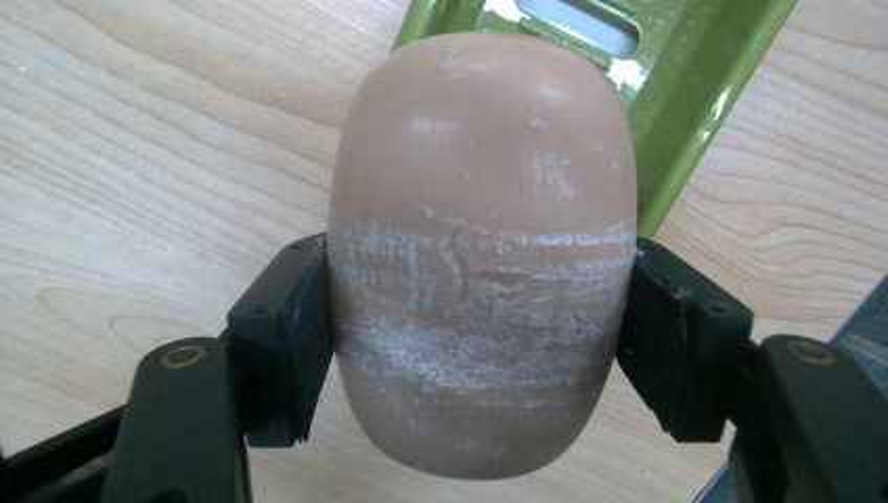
1. I'd like the real length of the soap, please. Answer in centimeters. Return JSON.
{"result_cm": 7.5}
2. Could a parallel gripper set to 10 cm close around the soap? Return JSON.
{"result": true}
3. I'd like to know which is nearer the camera: the soap or the green dish. Return JSON.
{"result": "soap"}
